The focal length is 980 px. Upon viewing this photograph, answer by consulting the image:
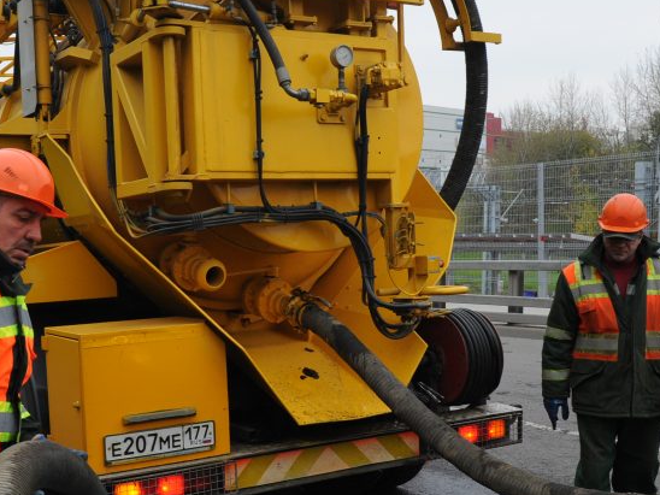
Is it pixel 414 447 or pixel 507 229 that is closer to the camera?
pixel 414 447

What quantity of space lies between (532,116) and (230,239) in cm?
5363

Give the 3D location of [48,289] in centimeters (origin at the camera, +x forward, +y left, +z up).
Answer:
(515, 148, -22)

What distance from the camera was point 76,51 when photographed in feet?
17.4

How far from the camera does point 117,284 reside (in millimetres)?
5433

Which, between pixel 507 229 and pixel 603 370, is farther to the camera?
pixel 507 229

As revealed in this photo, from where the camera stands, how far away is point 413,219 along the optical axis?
5.23 metres

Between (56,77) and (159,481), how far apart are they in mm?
2568

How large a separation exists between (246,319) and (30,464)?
271cm

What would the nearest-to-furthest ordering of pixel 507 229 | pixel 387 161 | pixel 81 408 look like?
pixel 81 408, pixel 387 161, pixel 507 229

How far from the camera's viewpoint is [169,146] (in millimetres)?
4593

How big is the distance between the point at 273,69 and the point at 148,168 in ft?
2.48

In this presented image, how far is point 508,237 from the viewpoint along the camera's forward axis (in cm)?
1665

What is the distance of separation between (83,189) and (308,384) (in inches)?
60.0

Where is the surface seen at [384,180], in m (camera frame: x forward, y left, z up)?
(5.15, -0.29, 0.35)

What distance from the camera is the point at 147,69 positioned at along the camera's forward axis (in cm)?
464

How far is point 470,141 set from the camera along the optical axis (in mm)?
6049

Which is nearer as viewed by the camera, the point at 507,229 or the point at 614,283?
the point at 614,283

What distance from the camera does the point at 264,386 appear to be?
4.79 meters

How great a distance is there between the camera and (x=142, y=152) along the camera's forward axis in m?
4.73

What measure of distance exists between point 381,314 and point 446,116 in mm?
41159

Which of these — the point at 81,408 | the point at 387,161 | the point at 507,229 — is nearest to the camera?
the point at 81,408

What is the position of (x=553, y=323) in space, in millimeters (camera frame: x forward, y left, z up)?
(4831, -1100, -375)
